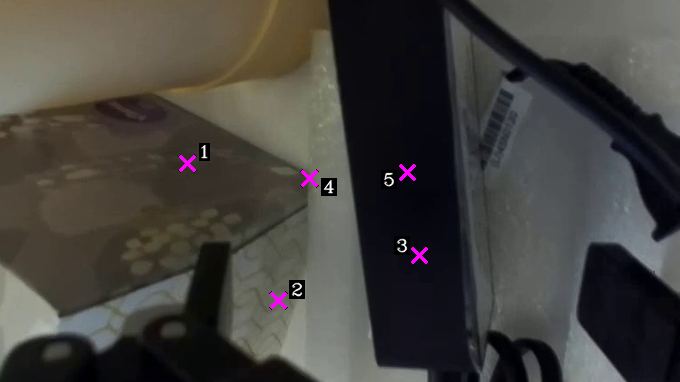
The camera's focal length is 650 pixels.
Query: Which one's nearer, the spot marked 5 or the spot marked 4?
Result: Going with the spot marked 5.
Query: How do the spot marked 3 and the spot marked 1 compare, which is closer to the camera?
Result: The spot marked 3 sits closer.
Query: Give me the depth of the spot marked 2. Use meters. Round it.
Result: I'd estimate 0.25 metres.
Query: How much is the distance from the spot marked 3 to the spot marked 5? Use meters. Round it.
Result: Estimated: 0.02 metres.
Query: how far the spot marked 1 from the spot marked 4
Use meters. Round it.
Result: About 0.05 metres, straight-line.
